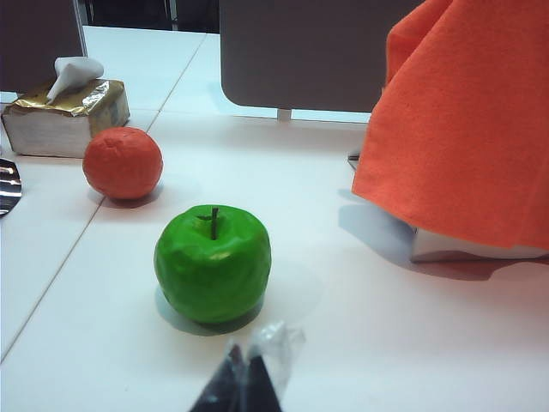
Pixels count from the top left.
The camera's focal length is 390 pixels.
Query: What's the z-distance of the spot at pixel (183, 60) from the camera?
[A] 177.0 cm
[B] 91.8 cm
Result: B
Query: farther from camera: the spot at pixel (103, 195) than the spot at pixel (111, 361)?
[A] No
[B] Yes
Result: B
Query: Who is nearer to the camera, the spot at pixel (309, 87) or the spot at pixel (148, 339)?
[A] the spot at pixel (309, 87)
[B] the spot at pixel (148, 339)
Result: B
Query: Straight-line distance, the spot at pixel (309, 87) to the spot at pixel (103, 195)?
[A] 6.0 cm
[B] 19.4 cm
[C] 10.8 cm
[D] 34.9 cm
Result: D
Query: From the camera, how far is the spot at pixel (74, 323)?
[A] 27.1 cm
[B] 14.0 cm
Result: A
